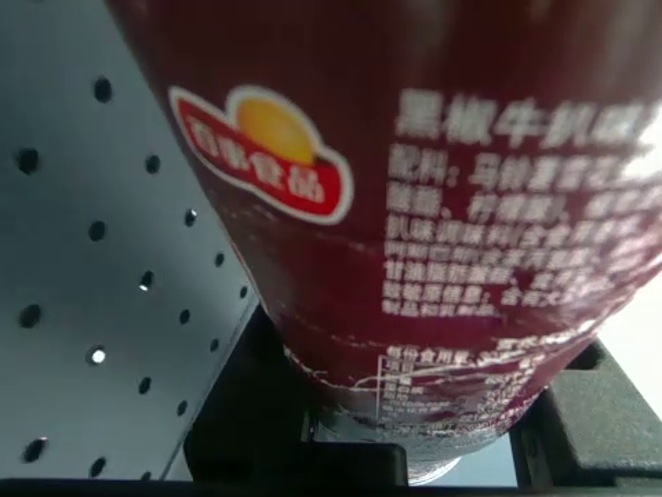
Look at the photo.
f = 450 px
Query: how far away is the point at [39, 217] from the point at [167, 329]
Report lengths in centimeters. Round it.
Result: approx 6 cm
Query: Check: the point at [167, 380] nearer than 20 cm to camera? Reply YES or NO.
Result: YES
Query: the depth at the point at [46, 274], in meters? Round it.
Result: 0.11 m, roughly.
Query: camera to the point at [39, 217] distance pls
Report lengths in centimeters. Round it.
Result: It's roughly 10 cm from the lens.
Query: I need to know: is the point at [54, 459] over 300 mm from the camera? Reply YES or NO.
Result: NO
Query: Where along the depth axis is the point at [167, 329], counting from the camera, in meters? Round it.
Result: That's 0.15 m.
